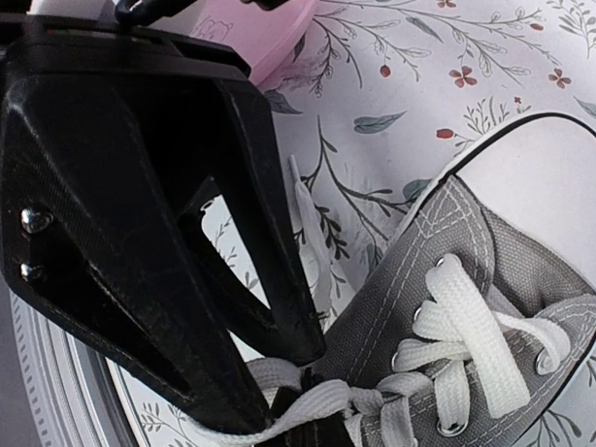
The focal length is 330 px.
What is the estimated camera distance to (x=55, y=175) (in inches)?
1.59

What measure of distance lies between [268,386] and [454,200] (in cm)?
7.6

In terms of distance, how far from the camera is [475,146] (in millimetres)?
103

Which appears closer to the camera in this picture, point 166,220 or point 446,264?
point 166,220

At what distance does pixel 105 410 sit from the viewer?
185mm

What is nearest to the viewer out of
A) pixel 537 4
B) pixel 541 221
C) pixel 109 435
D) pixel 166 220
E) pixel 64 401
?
pixel 166 220

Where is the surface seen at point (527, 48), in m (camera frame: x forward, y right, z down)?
(0.131, 0.124, -0.094)

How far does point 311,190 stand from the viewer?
160 mm

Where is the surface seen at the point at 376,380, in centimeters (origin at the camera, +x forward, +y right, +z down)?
(9.0, 2.3, 4.7)

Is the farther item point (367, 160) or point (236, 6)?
point (236, 6)

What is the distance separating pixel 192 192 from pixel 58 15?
0.205ft

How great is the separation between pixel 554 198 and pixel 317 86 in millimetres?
135

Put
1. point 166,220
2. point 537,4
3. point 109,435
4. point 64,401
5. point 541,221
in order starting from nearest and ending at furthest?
1. point 166,220
2. point 541,221
3. point 537,4
4. point 109,435
5. point 64,401

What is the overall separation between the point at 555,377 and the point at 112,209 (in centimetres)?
12.0

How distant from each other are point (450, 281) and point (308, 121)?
4.81 inches

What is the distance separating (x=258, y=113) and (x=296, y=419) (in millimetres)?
78

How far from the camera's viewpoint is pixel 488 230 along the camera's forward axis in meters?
0.084

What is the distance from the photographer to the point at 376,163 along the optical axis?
15.1cm

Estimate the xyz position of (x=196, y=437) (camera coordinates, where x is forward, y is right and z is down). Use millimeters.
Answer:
(150, -56, 118)

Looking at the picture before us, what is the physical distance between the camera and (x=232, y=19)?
0.215 m

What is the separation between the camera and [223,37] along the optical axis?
8.37 inches

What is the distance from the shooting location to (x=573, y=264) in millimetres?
73

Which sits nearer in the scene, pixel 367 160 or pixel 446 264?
pixel 446 264
